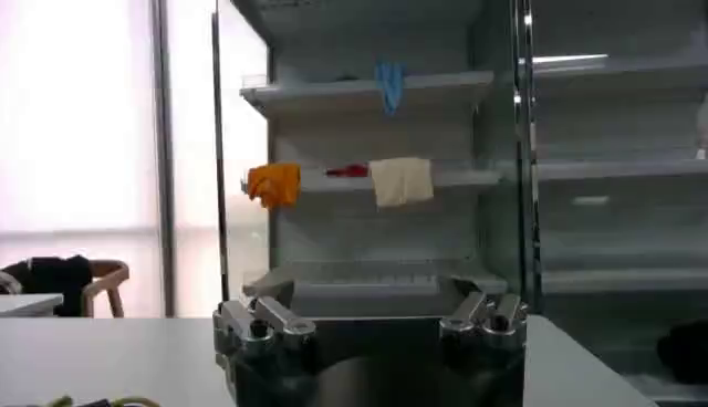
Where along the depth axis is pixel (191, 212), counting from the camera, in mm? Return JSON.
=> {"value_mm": 1970}
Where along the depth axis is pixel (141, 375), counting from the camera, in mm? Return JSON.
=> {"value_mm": 495}
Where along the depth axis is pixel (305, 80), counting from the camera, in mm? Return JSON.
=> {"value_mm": 1674}
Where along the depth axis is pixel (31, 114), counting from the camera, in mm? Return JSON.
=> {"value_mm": 2089}
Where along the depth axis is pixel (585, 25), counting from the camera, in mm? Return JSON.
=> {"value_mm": 1497}
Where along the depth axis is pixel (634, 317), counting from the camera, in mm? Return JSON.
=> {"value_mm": 1419}
